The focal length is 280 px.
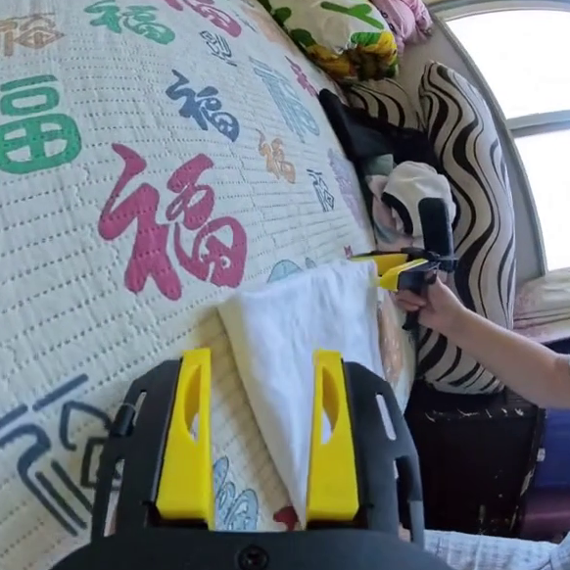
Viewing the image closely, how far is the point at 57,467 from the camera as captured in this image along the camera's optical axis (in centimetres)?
7.5

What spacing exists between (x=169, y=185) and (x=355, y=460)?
0.182m

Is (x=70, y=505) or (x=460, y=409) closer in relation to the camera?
(x=70, y=505)

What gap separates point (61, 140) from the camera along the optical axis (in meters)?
0.116

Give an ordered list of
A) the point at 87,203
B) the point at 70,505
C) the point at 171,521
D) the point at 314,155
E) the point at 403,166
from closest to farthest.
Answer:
1. the point at 171,521
2. the point at 70,505
3. the point at 87,203
4. the point at 314,155
5. the point at 403,166

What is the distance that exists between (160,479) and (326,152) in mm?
474

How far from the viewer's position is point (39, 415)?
0.079m

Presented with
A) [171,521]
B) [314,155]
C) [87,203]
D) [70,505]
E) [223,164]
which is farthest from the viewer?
[314,155]

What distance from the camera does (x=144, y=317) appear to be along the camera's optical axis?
0.134 meters

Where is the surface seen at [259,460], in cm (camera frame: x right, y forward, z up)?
(-1.7, 16.8, -12.4)

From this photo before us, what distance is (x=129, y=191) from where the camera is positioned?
0.145m

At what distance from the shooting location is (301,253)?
279 mm

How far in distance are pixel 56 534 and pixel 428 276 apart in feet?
1.543

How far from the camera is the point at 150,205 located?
0.154 m

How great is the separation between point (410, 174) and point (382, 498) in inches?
23.12

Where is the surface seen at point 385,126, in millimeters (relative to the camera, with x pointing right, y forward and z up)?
(257, 637, 412)

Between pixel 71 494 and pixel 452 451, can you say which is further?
pixel 452 451

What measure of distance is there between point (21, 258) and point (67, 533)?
0.430 feet

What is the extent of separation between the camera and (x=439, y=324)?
0.422 metres

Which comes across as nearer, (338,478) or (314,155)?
(338,478)

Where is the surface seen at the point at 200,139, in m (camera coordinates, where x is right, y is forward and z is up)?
(-0.064, 0.202, 0.118)

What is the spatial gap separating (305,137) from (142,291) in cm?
33.9

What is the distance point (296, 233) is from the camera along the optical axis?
11.06 inches
